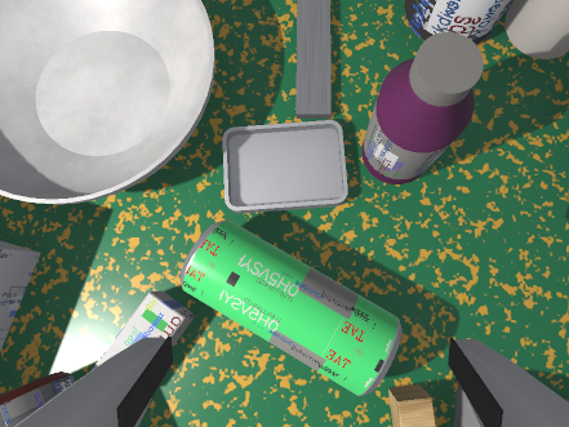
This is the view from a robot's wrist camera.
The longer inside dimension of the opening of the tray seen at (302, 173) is 8.2 cm.
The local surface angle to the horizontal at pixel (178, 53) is 31 deg.
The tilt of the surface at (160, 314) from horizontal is 0 deg.
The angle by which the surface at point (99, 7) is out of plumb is 58 deg.
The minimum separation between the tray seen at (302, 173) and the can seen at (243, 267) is 1.2 cm.
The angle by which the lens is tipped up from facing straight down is 11 deg.
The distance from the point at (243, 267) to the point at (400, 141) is 11.4 cm.
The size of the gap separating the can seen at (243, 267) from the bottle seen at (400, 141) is 8.1 cm.
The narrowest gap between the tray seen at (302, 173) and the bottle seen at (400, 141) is 1.4 cm.
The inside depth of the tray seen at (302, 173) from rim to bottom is 0.9 cm.
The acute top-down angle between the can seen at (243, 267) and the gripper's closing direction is 29 deg.
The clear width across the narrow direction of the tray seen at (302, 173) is 5.7 cm.
